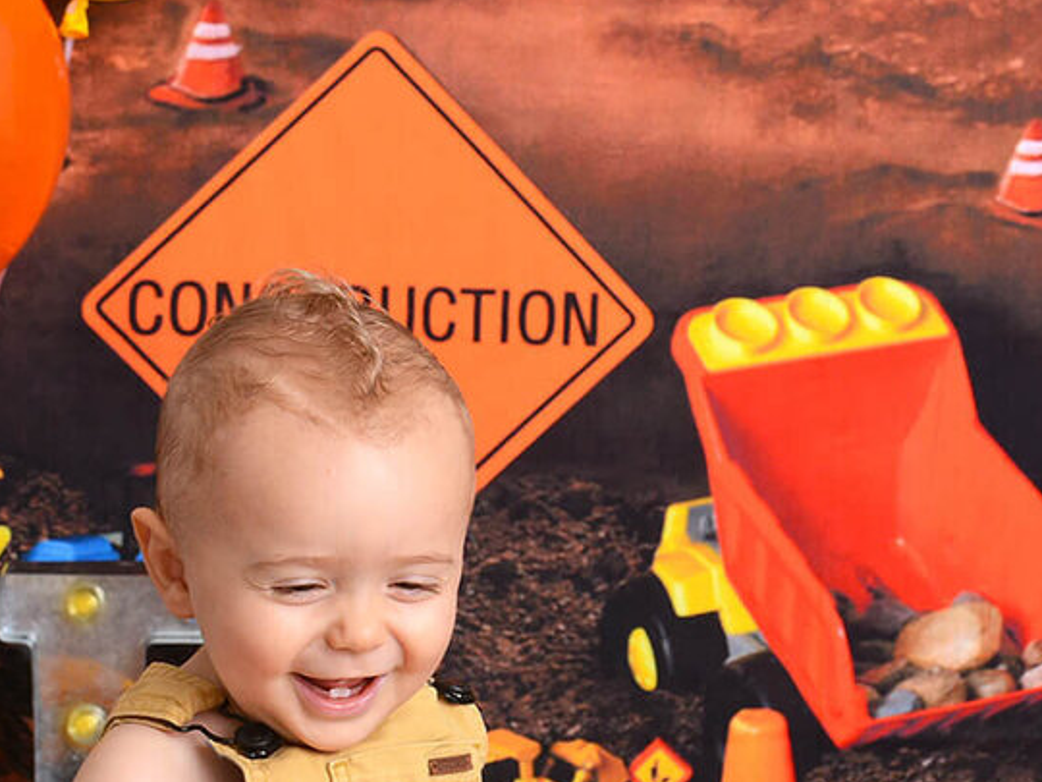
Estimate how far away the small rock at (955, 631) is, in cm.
301.6
